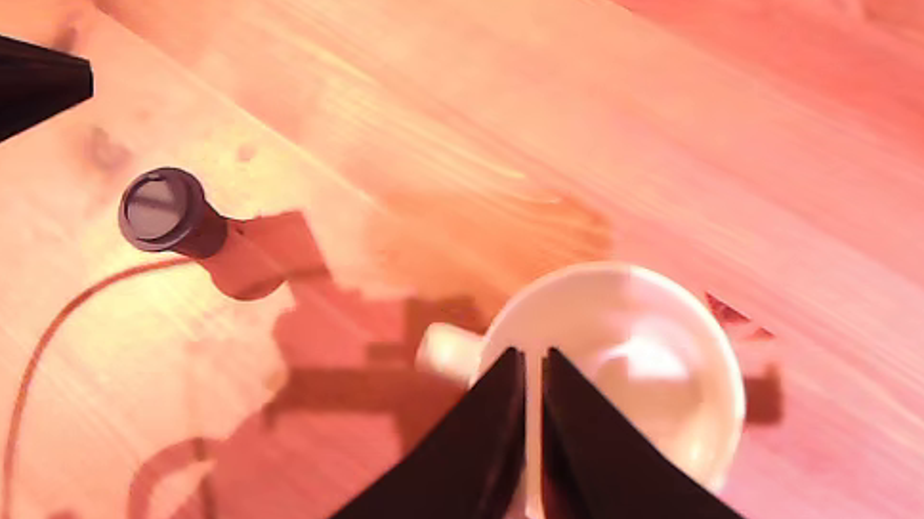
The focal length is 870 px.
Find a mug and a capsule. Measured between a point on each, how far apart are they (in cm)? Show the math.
Mug: pixel (630, 382), depth ≈ 28.8 cm
Capsule: pixel (172, 214), depth ≈ 35.5 cm
Gap in the image plane ≈ 18.6 cm
Depth gap = 35.5 − 28.8 = 6.7 cm
Total distance = √(gap in the image plane² + depth gap²) = √(18.6² + 6.7²) = 19.8 cm
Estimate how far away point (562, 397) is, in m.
0.111
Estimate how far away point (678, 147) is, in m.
0.374
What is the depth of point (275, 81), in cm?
42.0
